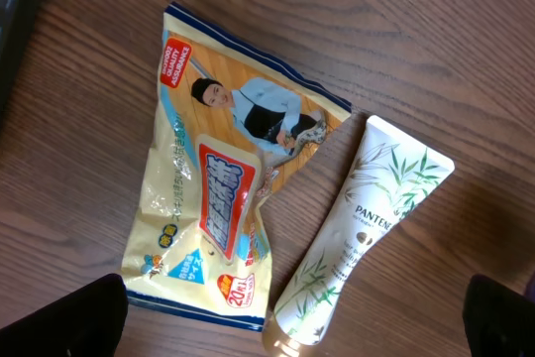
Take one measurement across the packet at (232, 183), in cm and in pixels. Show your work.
Real size ≈ 21.8 cm
Edge pixels: (205, 321), (259, 50)
Apparent size = √((259 - 205)² + (321 - 50)²) = 276 px
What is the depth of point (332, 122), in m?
0.22
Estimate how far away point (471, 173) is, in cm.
28.2
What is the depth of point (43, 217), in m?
0.26
